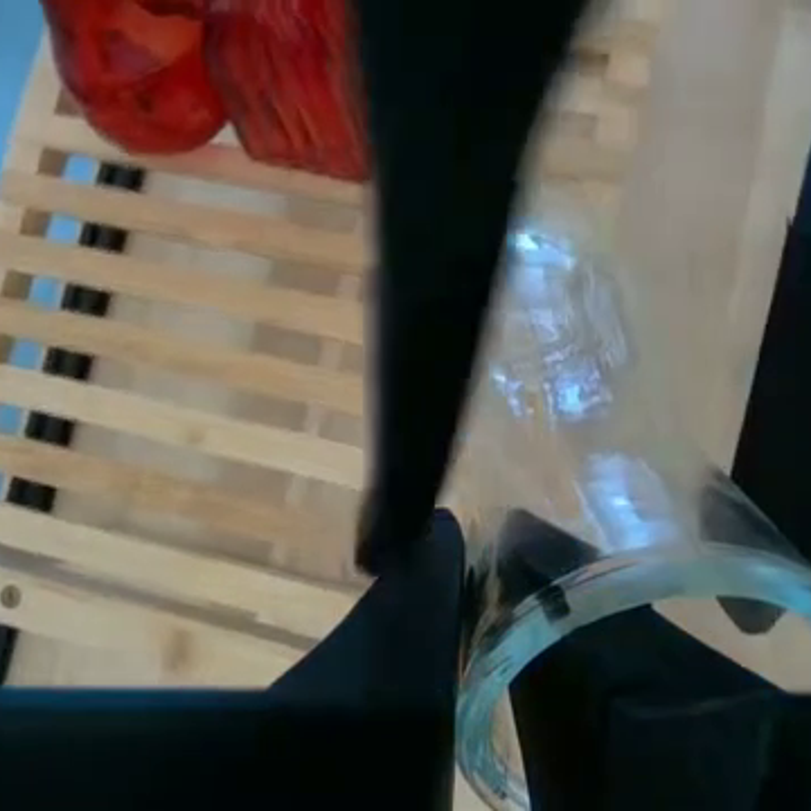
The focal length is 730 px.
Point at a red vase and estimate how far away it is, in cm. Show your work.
Position in the image: (125, 41)
Edges: (61, 76), (208, 76)
Span in the image = 208 - 61 = 147 px
Actual span ≈ 5.0 cm
Depth = focal length × actual span / span in the image = 730 × 5.0 / 147 = 24.8 cm
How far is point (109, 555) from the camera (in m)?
0.28
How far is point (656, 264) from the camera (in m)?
0.44
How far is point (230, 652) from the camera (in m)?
0.27
